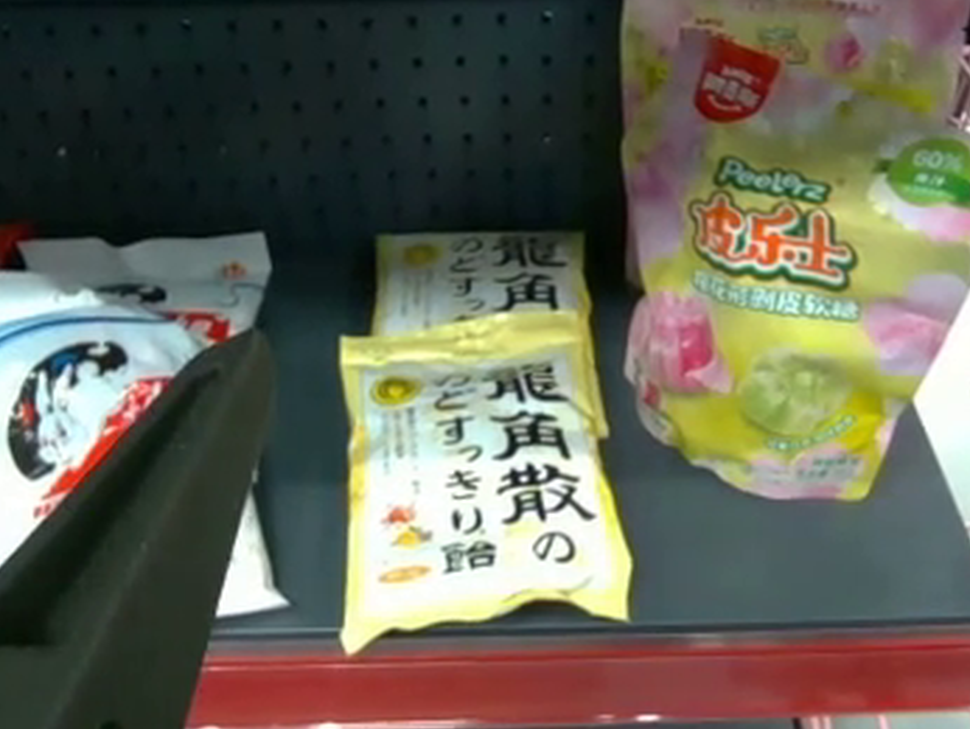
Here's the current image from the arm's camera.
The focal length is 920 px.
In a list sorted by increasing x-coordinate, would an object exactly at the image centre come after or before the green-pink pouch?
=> before
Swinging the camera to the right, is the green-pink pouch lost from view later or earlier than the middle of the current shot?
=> later
